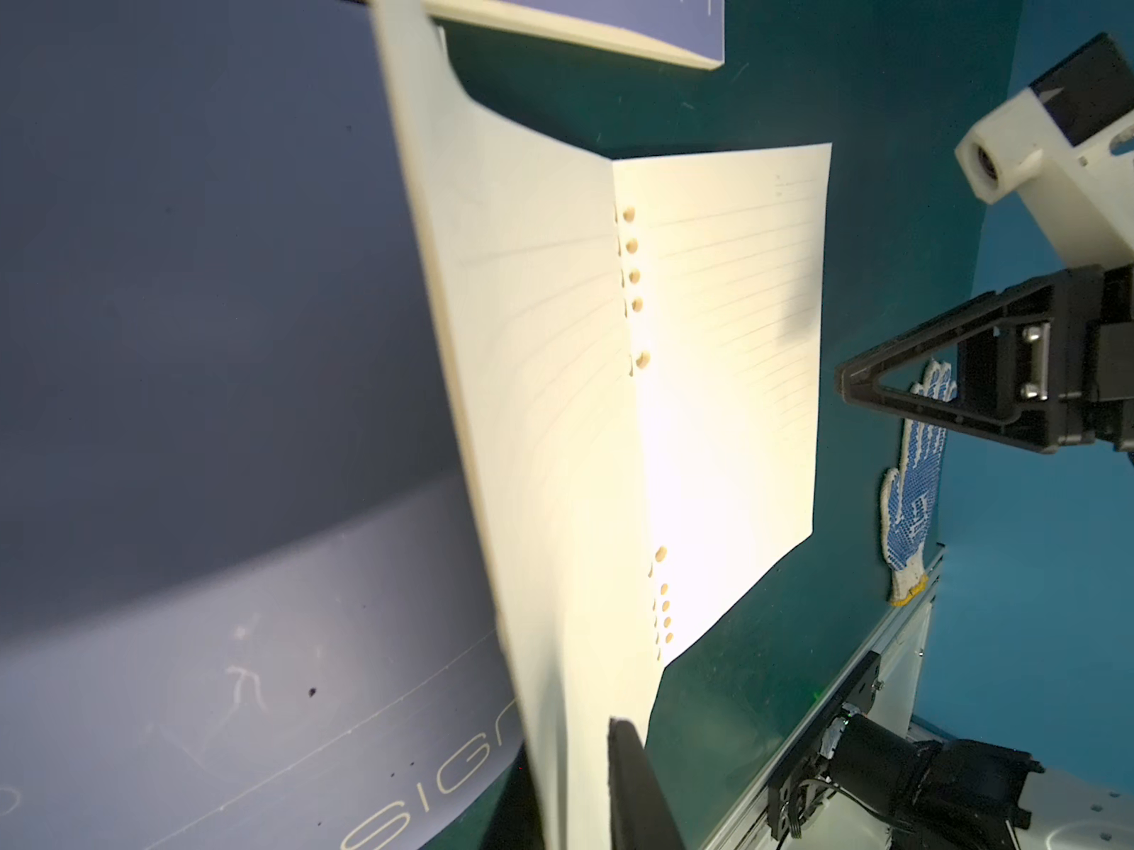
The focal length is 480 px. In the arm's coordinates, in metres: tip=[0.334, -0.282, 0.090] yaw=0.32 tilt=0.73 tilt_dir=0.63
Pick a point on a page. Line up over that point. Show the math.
Page: pixel (720, 217)
Going straight down, the gripper lands at: (434, 578)
Gap right in the image ≈ 0.132 m
Gap up in the image ≈ 0.110 m
Image right, in the arm's axes = (cos(yaw), sin(yaw)) = (cos(0.32), sin(0.32)) = (0.949, 0.315)
Image up, in the arm's axes = (-sin(yaw), cos(yaw)) = (-0.315, 0.949)
Move = gap right * image right + gap up * image up = 0.132 * (0.949, 0.315) + 0.110 * (-0.315, 0.949) = (0.091, 0.146) m
Target = tip + move = (0.334, -0.282) + (0.091, 0.146) = (0.425, -0.136) m
Length of the move = sqrt(0.091^2 + 0.146^2) = 0.172 m
Lined up before the move (within 0.02 m)? 0.172 >= 0.02, so no
